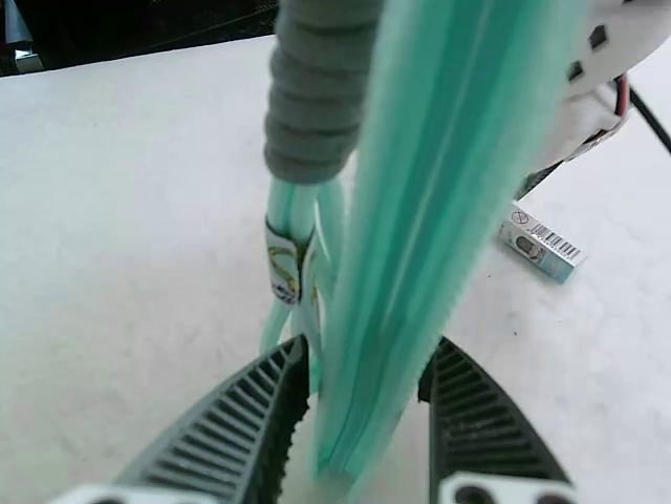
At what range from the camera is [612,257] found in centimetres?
25.4

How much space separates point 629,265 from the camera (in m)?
0.251

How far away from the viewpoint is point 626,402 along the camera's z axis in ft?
0.682

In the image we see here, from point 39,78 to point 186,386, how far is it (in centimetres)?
30.5

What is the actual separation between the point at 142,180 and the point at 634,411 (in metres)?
0.296

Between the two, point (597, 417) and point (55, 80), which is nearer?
point (597, 417)

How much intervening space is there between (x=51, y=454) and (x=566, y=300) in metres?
0.249

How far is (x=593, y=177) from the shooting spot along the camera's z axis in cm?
29.1

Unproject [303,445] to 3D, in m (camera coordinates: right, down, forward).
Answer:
(-0.014, 0.080, 0.200)

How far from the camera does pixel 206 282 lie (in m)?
0.254

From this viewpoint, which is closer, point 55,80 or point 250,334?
point 250,334

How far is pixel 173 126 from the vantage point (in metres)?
0.336

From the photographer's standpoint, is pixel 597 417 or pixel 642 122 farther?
pixel 642 122

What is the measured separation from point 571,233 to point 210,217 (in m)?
0.208

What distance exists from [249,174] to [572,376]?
8.44 inches

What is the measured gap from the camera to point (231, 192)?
295mm

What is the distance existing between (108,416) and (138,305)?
5.8 centimetres

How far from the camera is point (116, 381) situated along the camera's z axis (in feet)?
0.727

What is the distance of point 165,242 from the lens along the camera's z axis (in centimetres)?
27.2

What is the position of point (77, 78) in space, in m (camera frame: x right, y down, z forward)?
(-0.206, -0.140, 0.375)

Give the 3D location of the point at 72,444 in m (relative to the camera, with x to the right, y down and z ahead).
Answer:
(-0.114, 0.081, 0.205)
